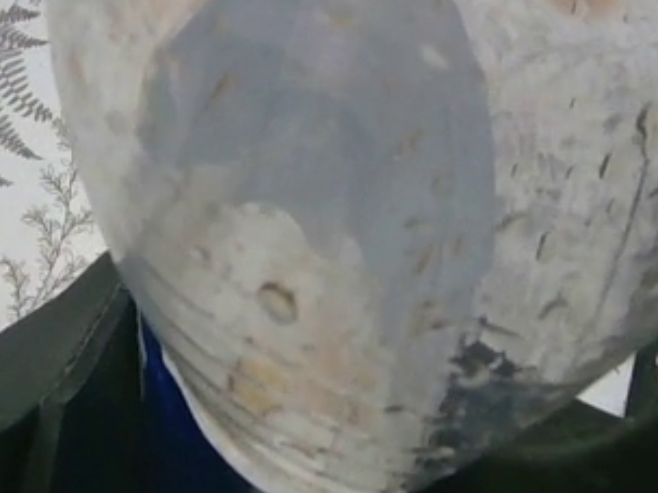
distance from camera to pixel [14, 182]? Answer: 37.5 cm
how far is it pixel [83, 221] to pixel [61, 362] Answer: 29.5 cm
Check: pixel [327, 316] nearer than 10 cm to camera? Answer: yes
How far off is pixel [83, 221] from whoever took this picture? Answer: 37.2 cm
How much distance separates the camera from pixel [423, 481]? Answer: 7.4 cm
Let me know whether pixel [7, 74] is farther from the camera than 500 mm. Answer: no
